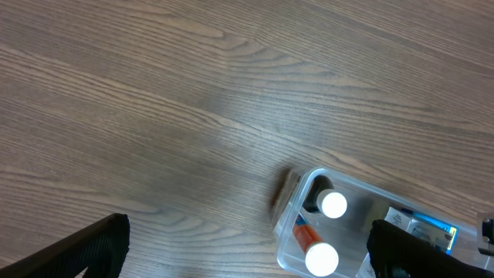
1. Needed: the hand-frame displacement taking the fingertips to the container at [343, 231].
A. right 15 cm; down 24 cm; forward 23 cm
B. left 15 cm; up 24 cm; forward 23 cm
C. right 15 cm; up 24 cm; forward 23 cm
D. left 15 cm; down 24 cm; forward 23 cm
A
